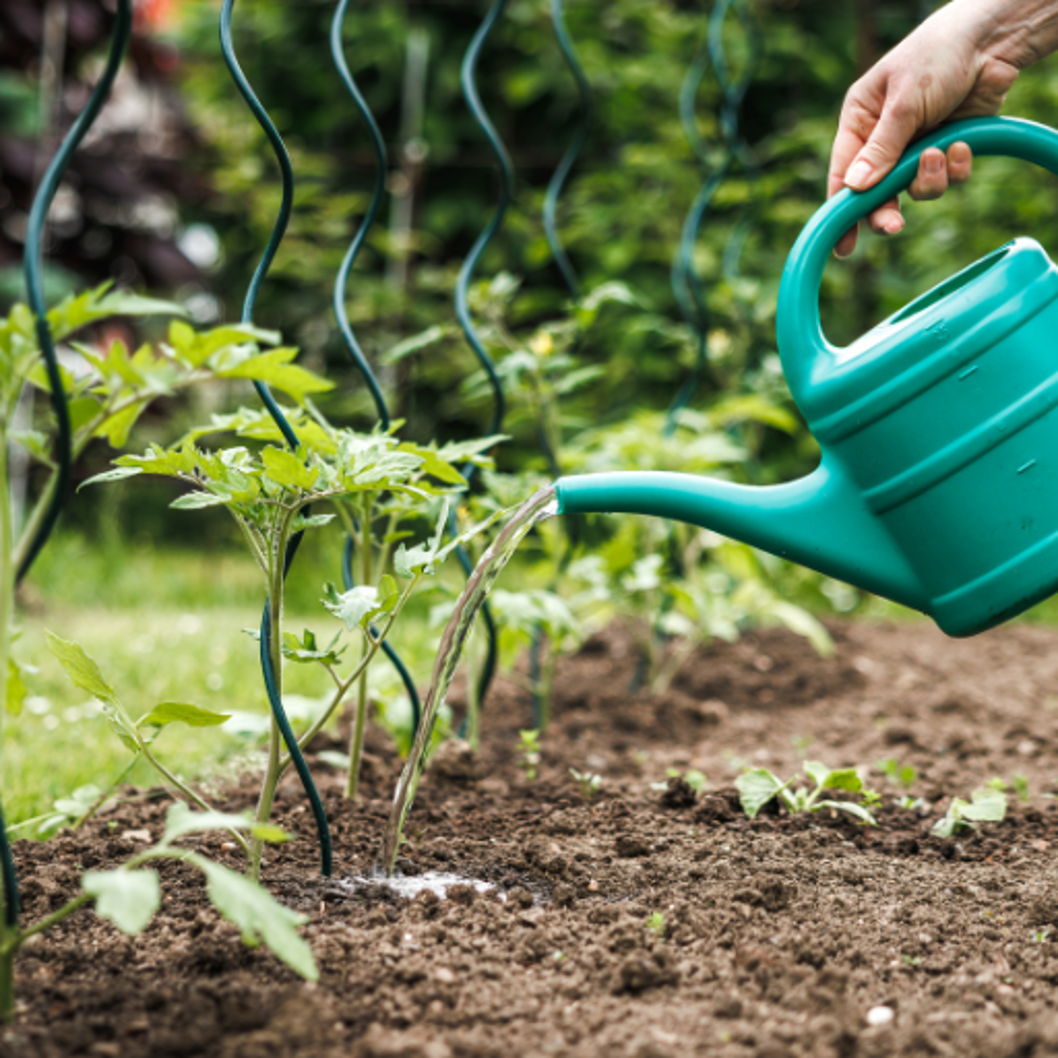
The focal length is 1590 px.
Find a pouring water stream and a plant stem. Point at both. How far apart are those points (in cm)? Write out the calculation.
Pouring water stream: pixel (453, 651), depth ≈ 111.7 cm
Plant stem: pixel (279, 691), depth ≈ 107.8 cm
Difference in the image plane ≈ 11.8 cm
Depth difference = 111.7 - 107.8 = 3.9 cm
Total distance = √(difference in the image plane² + depth difference²) = √(11.8² + 3.9²) = 12.4 cm
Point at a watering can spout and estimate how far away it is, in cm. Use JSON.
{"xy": [763, 519], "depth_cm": 109.0}
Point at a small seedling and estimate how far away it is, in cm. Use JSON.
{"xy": [802, 796], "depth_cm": 128.0}
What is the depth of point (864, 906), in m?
1.094
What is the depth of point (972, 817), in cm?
122.7
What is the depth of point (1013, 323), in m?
1.056
